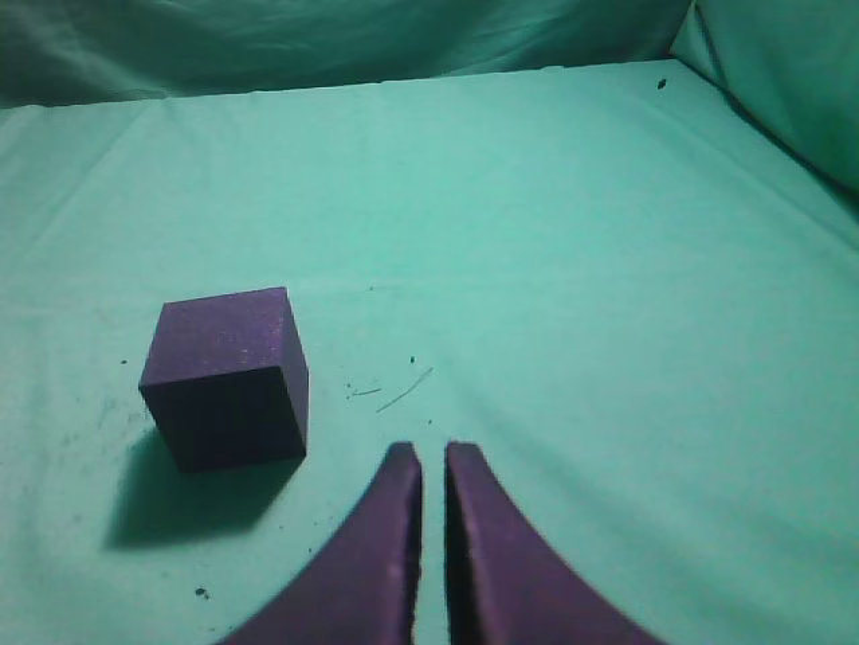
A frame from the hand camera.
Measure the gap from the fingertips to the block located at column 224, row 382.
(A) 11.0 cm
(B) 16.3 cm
B
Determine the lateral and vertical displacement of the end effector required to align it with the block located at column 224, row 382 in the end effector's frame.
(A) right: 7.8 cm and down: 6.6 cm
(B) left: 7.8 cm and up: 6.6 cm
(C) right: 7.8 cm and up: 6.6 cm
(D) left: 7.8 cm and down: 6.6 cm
D
